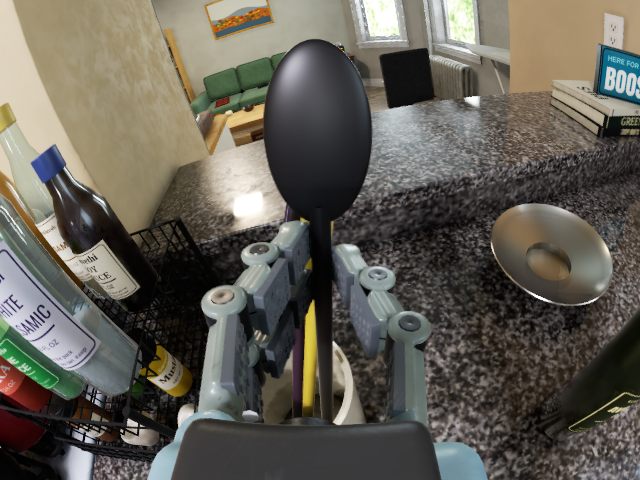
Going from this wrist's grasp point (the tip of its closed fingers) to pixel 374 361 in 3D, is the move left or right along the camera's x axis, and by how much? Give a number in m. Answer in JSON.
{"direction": "right", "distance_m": 0.065}

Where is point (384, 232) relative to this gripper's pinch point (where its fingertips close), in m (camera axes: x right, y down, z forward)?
(0.102, -0.026, 0.336)

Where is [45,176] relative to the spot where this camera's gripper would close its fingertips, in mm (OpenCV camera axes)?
(-222, -65, 27)

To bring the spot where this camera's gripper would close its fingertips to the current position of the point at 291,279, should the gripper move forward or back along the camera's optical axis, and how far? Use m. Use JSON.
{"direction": "back", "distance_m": 0.019}

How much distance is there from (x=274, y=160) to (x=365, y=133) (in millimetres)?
39

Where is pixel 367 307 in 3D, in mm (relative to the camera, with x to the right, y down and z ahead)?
(17, 24, 107)

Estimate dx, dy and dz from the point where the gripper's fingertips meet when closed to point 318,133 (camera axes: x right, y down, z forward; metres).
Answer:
(-0.001, -0.055, -0.032)

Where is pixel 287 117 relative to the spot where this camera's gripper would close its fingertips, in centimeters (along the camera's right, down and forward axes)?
(-1.3, -6.2, -3.3)

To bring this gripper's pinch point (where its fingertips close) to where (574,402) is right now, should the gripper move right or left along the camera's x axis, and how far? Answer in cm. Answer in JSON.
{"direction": "right", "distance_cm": 22.1}

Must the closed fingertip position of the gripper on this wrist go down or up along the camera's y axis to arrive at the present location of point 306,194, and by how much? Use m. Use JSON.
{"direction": "up", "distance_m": 0.033}

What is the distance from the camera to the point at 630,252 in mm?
333

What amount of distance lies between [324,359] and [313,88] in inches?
5.87

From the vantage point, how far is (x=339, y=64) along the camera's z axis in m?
0.102

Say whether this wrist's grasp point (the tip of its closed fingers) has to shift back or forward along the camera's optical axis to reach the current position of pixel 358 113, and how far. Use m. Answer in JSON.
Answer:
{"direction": "back", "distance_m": 0.035}

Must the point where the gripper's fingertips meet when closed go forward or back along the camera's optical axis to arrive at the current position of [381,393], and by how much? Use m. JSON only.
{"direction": "forward", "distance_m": 0.168}

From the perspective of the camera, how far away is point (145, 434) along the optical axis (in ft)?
0.875

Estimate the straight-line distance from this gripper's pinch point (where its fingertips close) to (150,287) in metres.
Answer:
0.213

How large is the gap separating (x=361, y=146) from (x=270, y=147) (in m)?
0.037

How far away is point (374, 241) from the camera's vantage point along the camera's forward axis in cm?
49.1

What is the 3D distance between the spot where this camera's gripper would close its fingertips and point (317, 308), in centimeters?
2.6
